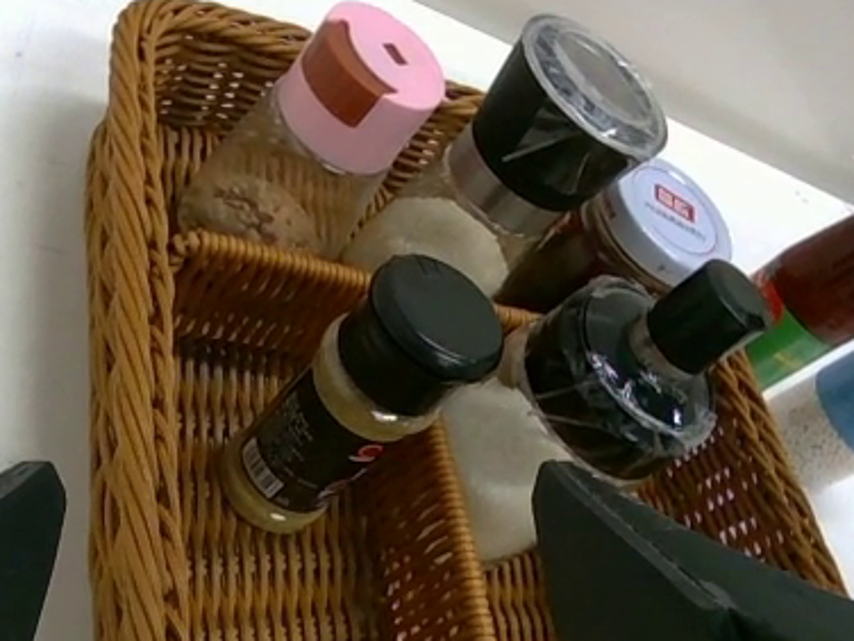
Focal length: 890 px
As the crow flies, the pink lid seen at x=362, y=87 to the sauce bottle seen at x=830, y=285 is twenty-six centimetres.
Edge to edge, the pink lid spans four centimetres.
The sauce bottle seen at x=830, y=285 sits forty centimetres from the camera.
